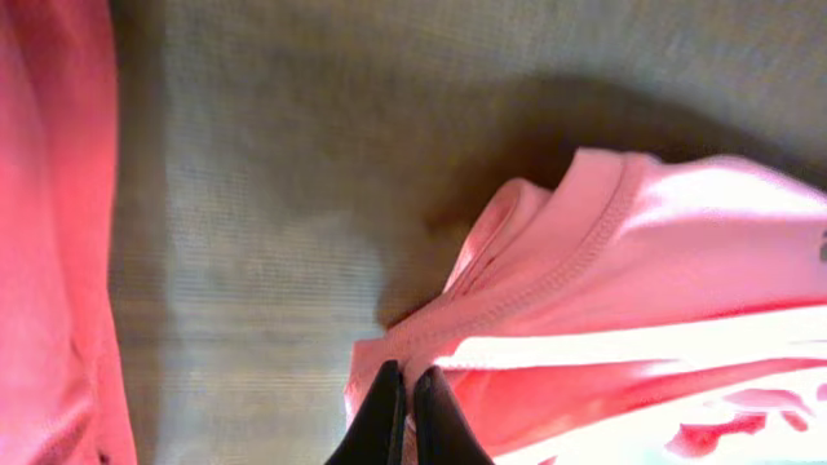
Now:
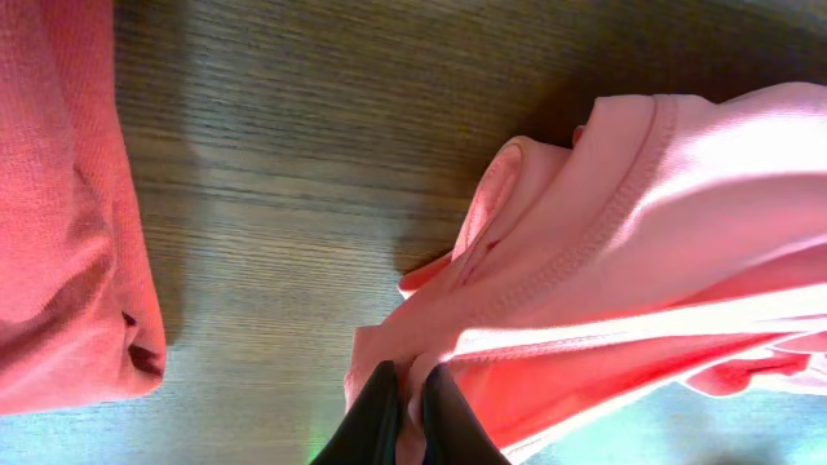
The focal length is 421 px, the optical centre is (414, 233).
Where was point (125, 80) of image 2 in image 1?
[115, 261]
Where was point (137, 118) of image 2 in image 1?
[123, 287]
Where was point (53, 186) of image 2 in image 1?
[50, 364]
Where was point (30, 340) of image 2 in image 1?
out of view
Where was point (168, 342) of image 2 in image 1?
out of view
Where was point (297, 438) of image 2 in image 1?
out of view
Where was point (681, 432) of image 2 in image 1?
out of view
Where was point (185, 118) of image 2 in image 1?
[164, 284]
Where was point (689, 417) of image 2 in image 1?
out of view
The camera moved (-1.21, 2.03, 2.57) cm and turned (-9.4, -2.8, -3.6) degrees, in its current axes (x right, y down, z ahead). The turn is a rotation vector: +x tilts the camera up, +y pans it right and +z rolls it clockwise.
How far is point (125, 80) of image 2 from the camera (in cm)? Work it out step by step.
Match in image 1: (115, 261)
Lens distortion: small
Corrected for the turn = (115, 261) rotated by (9.4, 2.8, 3.6) degrees = (144, 174)
Disparity in y = 174 - 80 = 94 px
Pixels from centre = 174 - 233 = -59 px
Depth = (focal length * move down - pixels from centre * move ahead) / disparity = (421 * 2.03 - (-59) * 2.57) / 94 = (854.63 - (-151.63)) / 94 = 1006.26 / 94 = 10.7 cm
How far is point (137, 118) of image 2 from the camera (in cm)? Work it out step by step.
Match in image 1: (123, 287)
Lens distortion: small
Corrected for the turn = (123, 287) rotated by (9.4, 2.8, 3.6) degrees = (153, 200)
Disparity in y = 200 - 118 = 82 px
Pixels from centre = 200 - 233 = -33 px
Depth = (focal length * move down - pixels from centre * move ahead) / disparity = (421 * 2.03 - (-33) * 2.57) / 82 = (854.63 - (-84.81)) / 82 = 939.44 / 82 = 11.5 cm
